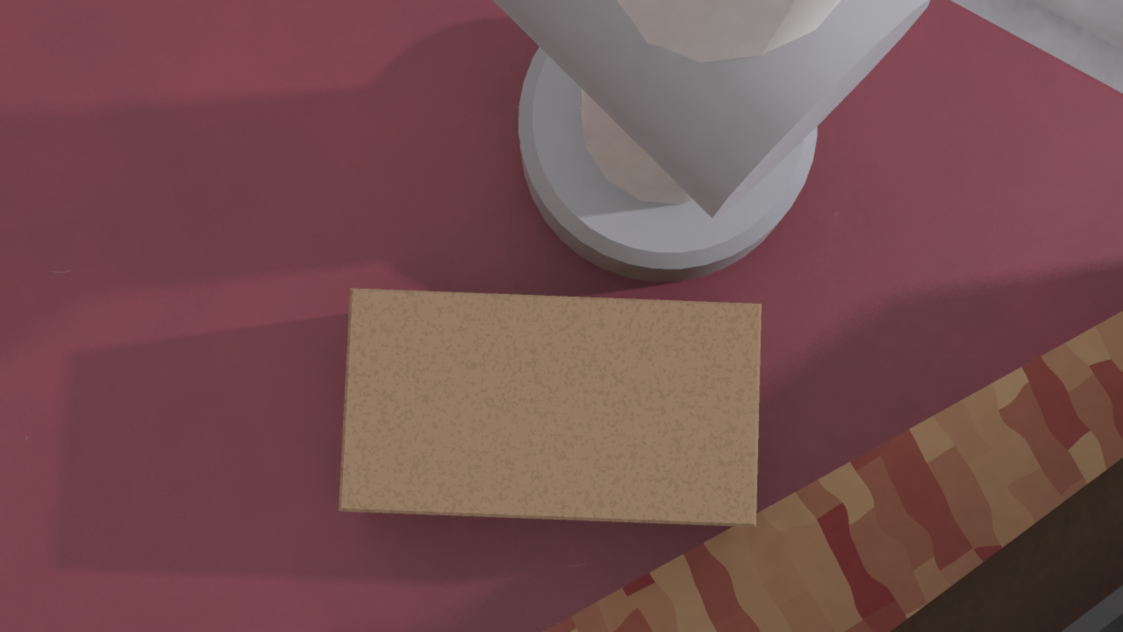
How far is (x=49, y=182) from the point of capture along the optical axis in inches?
19.21

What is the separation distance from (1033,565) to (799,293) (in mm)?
106

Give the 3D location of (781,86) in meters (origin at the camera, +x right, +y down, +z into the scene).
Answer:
(0.042, -0.044, 0.313)

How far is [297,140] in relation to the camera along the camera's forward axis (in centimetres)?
49.0

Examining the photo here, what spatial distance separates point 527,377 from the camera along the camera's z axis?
1.413 feet

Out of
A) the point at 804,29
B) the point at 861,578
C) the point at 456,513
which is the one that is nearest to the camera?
the point at 804,29

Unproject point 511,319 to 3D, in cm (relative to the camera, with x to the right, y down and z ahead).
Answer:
(-1.3, 0.1, 43.2)

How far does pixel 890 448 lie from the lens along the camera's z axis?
1.572ft

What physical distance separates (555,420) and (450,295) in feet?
0.142

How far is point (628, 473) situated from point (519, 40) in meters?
0.144

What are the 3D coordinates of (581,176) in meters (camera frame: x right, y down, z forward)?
(0.005, -0.039, 0.453)

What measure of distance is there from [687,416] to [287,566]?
131 millimetres

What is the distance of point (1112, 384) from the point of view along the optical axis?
481mm

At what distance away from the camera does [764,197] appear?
0.452 m

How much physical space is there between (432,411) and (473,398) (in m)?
0.011

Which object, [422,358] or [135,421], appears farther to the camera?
[135,421]

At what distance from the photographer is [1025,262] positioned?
48.6 centimetres

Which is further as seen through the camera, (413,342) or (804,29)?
(413,342)

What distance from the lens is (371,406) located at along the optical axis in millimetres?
430

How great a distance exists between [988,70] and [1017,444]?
113 mm

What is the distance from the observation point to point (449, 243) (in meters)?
0.486

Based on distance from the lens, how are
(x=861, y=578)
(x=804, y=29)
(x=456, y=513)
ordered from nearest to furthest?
(x=804, y=29) < (x=456, y=513) < (x=861, y=578)
